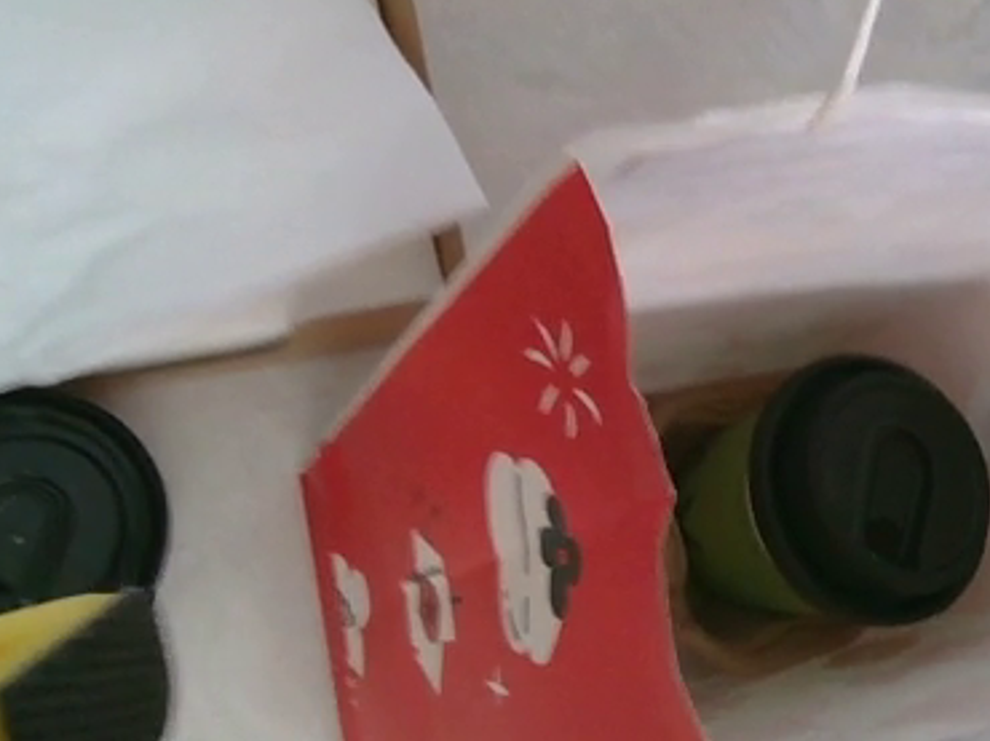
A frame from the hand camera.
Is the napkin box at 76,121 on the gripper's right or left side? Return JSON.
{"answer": "left"}
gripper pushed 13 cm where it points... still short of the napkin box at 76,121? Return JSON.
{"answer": true}
